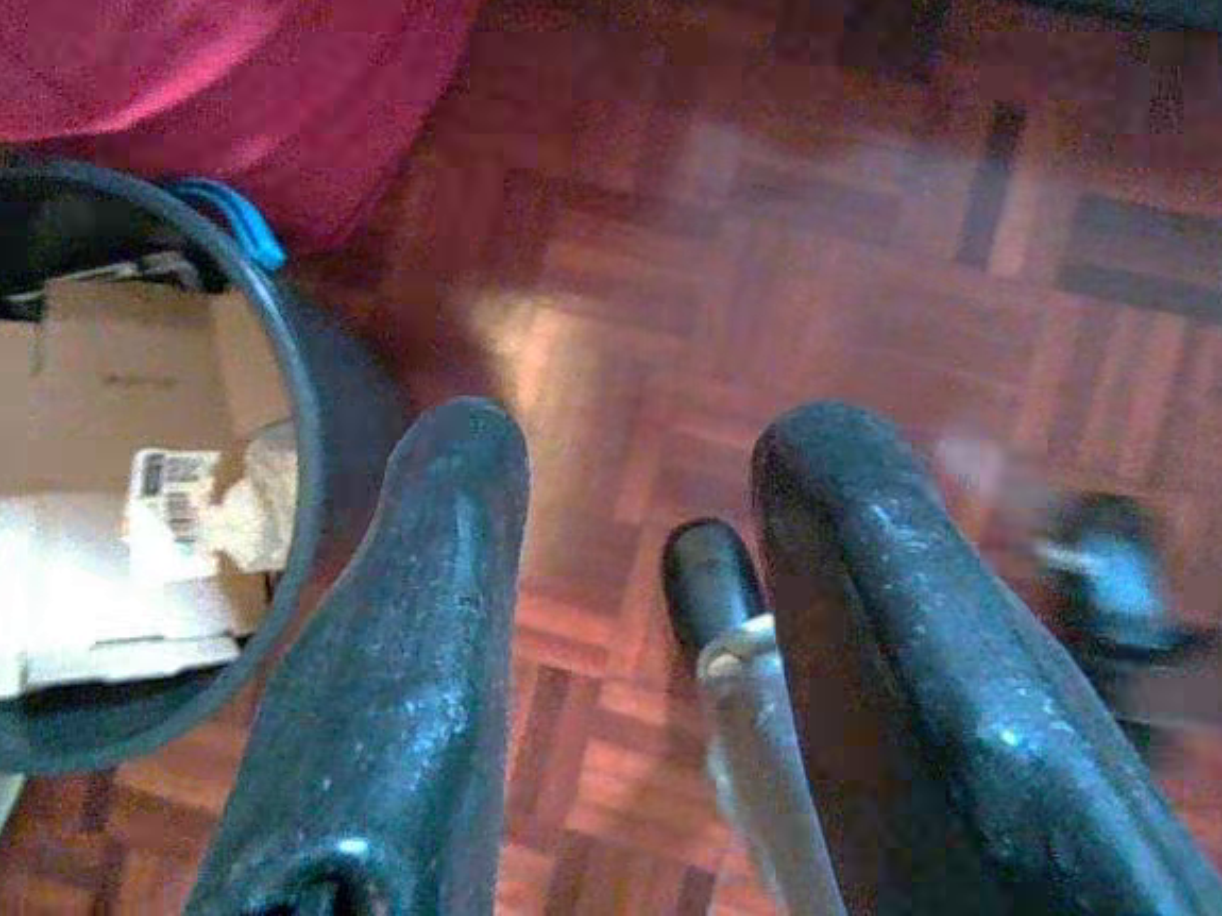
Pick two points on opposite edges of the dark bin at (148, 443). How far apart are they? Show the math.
True size: about 25.3 cm
Edges: (148, 183), (148, 751)
Size in the image = 751 - 183 = 568 px
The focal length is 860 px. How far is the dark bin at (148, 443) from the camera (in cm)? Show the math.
Distance = focal length * true size / size in the image = 860 * 25.3 / 568 = 38.3 cm
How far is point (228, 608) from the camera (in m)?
0.480
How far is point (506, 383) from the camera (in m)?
0.672
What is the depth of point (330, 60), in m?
0.490
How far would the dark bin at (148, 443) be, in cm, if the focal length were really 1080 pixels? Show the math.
Distance = focal length * true size / size in the image = 1080 * 25.3 / 568 = 48.1 cm
